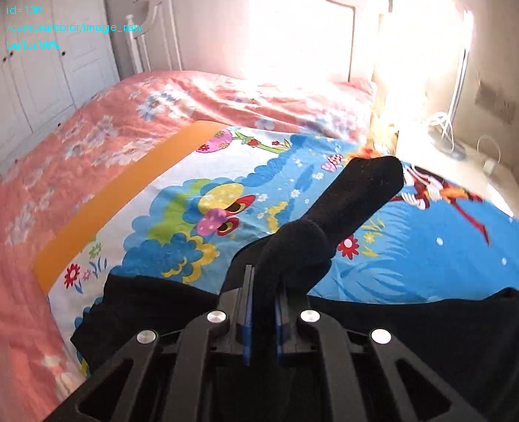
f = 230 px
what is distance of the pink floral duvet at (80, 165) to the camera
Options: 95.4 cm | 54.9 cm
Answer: 54.9 cm
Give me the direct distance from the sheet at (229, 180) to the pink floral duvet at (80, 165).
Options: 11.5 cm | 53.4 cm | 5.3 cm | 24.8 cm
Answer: 53.4 cm
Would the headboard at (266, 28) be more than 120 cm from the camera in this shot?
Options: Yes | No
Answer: No
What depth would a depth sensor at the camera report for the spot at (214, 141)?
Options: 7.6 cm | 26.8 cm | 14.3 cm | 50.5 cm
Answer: 50.5 cm
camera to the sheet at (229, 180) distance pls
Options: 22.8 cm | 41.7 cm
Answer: 41.7 cm
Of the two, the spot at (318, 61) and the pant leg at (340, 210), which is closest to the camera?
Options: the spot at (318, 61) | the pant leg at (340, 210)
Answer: the pant leg at (340, 210)
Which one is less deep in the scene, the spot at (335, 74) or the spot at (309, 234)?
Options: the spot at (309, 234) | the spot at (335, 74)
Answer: the spot at (309, 234)
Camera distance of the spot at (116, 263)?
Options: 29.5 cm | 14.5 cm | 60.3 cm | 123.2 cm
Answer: 29.5 cm
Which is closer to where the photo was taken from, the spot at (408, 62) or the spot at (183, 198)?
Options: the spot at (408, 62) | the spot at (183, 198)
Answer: the spot at (183, 198)
